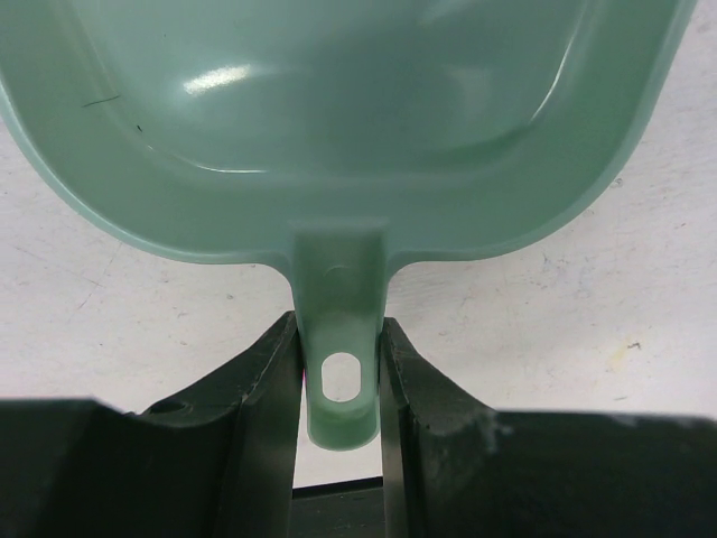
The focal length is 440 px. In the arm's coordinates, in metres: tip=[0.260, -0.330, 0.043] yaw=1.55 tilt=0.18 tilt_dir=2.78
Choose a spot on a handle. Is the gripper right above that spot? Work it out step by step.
Handle: at (340, 283)
Where the gripper would land: (340, 272)
Error right in the picture ≈ 0.000 m
Error up in the picture ≈ 0.029 m (as if seen from straight overhead; perspective puts the point's pixel below the landing spot)
Picture right, in the arm's axes = (cos(yaw), sin(yaw)) = (cos(1.55), sin(1.55)) = (0.021, 1.000)
Picture up, in the arm's axes = (-sin(yaw), cos(yaw)) = (-1.000, 0.021)
Move = error right * picture right + error up * picture up = 0.000 * (0.021, 1.000) + 0.029 * (-1.000, 0.021) = (-0.029, 0.001) m
New position = tip + move = (0.260, -0.330) + (-0.029, 0.001) = (0.231, -0.329) m
Length of the move = sqrt((-0.029)^2 + 0.001^2) = 0.029 m
Lined up (within 0.02 m)? 0.029 >= 0.02, so no
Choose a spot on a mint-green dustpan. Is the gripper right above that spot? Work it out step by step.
Mint-green dustpan: at (334, 142)
Where the gripper would land: (340, 272)
Error right in the picture ≈ 0.000 m
Error up in the picture ≈ 0.056 m
Picture right, in the arm's axes = (cos(yaw), sin(yaw)) = (cos(1.55), sin(1.55)) = (0.021, 1.000)
Picture up, in the arm's axes = (-sin(yaw), cos(yaw)) = (-1.000, 0.021)
Move = error right * picture right + error up * picture up = 0.000 * (0.021, 1.000) + 0.056 * (-1.000, 0.021) = (-0.056, 0.001) m
New position = tip + move = (0.260, -0.330) + (-0.056, 0.001) = (0.204, -0.329) m
Length of the move = sqrt((-0.056)^2 + 0.001^2) = 0.056 m
Lined up (within 0.02 m)? 0.056 >= 0.02, so no
